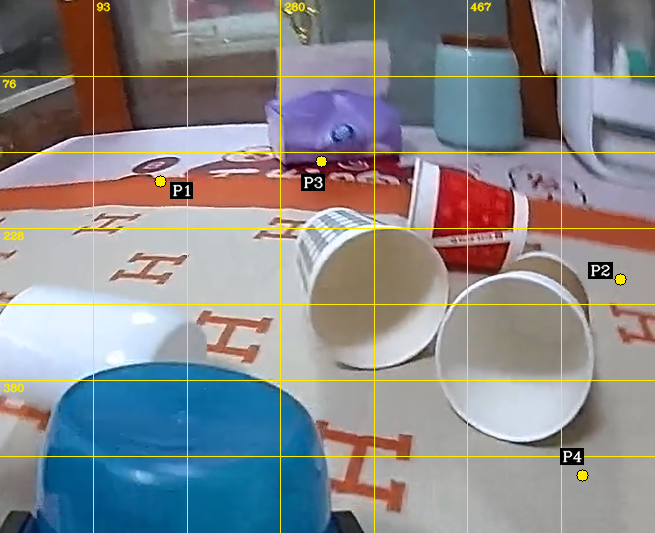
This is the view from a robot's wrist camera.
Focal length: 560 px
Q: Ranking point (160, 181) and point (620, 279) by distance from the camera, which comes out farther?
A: point (160, 181)
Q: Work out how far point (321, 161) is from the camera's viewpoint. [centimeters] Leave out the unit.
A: 60.1
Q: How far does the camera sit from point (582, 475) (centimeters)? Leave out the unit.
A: 21.5
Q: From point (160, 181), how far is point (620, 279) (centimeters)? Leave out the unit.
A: 45.8
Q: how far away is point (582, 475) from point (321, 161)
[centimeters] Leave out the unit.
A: 45.0
